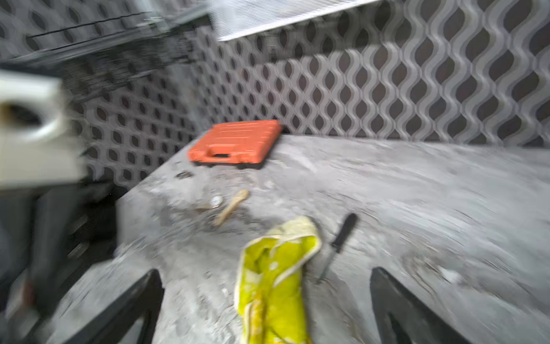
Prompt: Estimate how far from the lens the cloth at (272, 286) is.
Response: 30.6 centimeters

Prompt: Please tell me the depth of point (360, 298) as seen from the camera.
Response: 31.1 centimeters

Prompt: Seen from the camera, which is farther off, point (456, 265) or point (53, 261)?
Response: point (456, 265)

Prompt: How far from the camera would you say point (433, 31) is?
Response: 43.0 centimeters

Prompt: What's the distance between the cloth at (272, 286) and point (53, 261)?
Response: 24.7 centimeters

